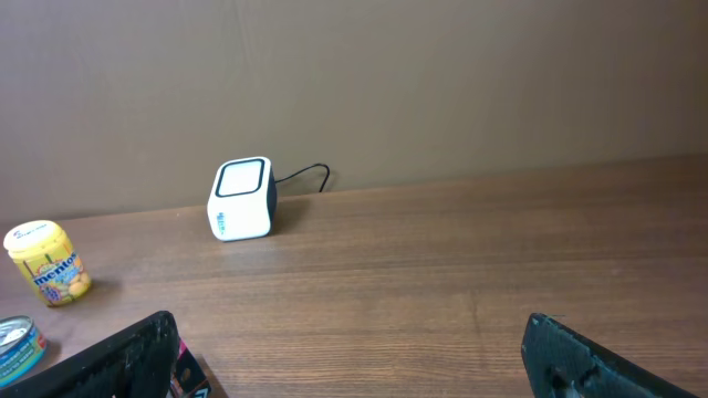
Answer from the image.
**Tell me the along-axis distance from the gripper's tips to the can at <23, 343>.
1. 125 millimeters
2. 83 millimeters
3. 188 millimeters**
3.

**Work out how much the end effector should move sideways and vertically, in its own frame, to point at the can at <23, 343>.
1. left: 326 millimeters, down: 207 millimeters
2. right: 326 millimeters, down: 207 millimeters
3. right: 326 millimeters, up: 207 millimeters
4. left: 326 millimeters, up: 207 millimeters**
1.

